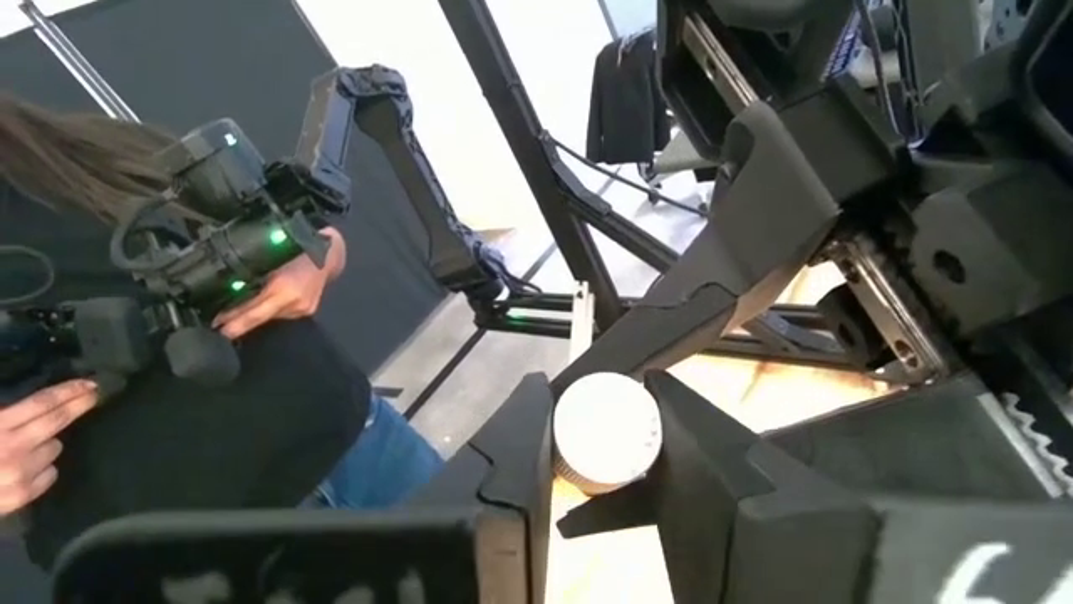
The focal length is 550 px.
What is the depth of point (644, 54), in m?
2.10
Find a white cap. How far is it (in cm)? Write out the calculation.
Location: (606, 425)
Endpoints: (607, 373), (607, 490)
Size in pixels = 490 - 373 = 117 px
Real size ≈ 1.9 cm
Depth = focal length · real size / size in pixels = 550 · 1.9 / 117 = 8.9 cm
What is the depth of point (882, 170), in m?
0.11
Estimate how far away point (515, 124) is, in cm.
55.0
